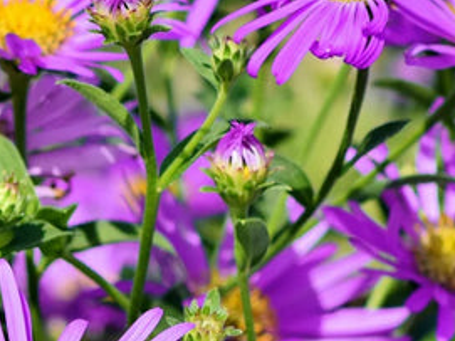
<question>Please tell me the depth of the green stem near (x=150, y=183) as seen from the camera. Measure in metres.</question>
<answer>About 0.256 metres from the camera.</answer>
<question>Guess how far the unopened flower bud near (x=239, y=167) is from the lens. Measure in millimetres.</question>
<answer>Maybe 252 millimetres.</answer>
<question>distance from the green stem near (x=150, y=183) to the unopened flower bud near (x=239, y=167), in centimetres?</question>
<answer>About 1.0 centimetres.</answer>
